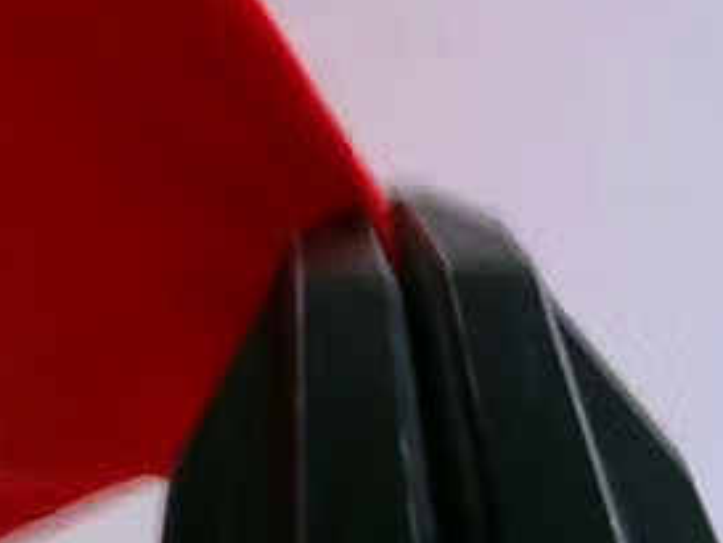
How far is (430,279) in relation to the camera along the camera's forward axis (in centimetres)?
7.3

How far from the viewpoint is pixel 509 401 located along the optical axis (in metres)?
0.066

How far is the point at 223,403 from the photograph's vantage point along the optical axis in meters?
0.068

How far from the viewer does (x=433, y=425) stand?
0.067 meters

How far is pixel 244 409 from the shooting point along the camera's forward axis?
6.7 cm

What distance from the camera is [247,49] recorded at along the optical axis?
86 mm

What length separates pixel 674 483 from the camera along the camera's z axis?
66 mm

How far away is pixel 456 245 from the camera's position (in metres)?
0.076
